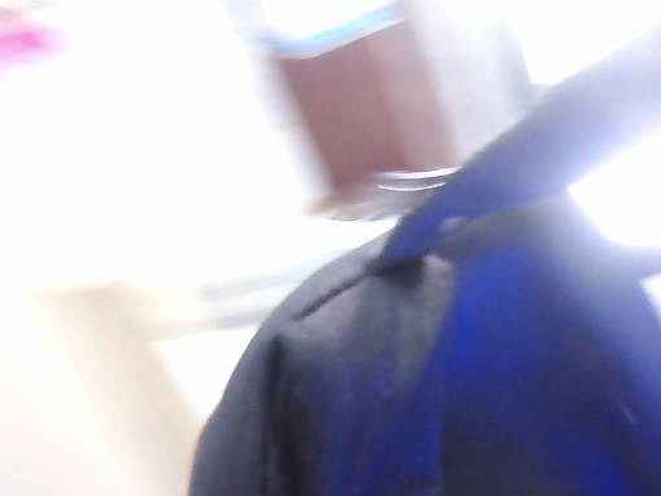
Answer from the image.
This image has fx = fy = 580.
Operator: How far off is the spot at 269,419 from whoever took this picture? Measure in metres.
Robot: 0.081 m
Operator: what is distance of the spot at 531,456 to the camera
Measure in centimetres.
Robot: 11.9 cm
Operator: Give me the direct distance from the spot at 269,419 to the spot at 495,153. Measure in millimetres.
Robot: 59 mm
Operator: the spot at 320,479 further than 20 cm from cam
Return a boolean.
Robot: false
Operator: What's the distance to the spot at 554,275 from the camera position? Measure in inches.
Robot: 4.7 in
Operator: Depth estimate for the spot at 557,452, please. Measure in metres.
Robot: 0.122 m
